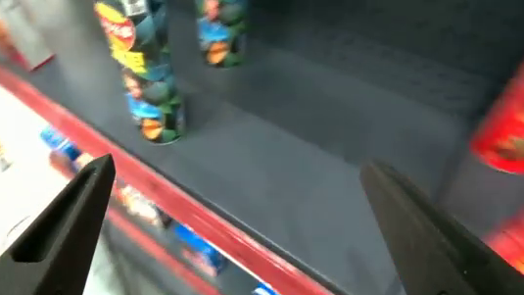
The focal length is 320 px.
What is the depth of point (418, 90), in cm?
42.4
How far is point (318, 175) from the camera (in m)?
0.37
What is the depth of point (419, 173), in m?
0.36
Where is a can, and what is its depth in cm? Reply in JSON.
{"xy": [221, 24], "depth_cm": 43.5}
